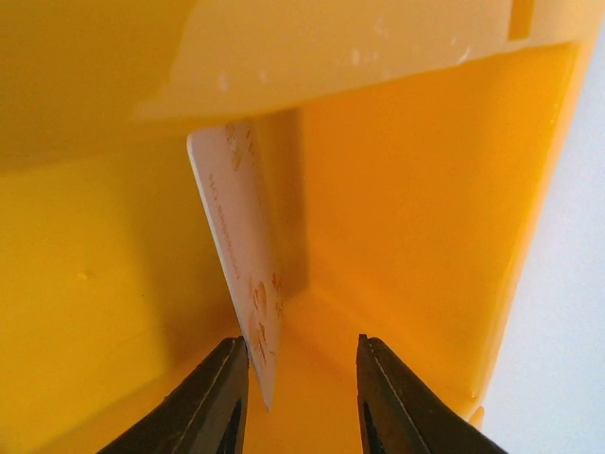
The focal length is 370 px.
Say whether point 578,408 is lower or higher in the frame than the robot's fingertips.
lower
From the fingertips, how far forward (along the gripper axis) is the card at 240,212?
1.6 cm
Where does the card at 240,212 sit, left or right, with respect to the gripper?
left
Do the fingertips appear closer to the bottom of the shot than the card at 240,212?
yes
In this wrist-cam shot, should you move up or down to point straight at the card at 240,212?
up
